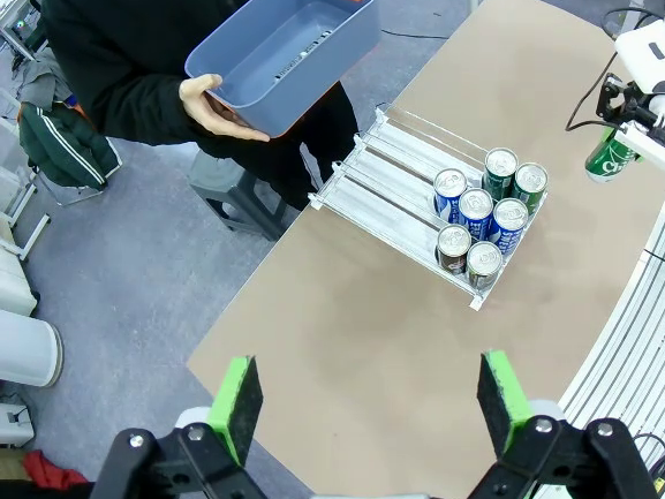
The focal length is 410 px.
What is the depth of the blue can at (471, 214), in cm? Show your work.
Real size ≈ 4.7 cm
Edge pixels: (460, 214), (491, 214)
Size in pixels = 491 - 460 = 31 px
Depth = focal length · real size / size in pixels = 410 · 4.7 / 31 = 62.2 cm
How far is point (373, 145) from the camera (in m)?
0.83
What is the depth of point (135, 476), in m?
0.07
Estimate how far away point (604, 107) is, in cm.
44.4
